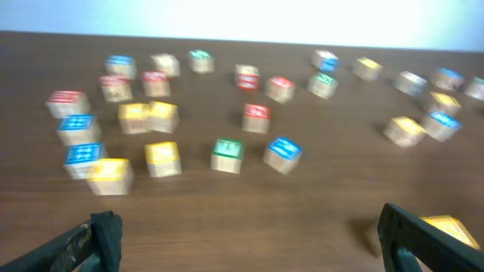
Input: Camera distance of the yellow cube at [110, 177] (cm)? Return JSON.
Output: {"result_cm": 26.7}
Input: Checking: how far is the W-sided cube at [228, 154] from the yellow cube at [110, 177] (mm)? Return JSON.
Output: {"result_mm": 135}
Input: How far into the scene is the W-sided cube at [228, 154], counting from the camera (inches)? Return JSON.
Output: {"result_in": 12.1}
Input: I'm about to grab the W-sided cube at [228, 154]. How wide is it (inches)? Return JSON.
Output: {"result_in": 1.4}
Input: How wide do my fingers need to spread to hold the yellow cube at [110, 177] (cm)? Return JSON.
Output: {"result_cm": 4.8}
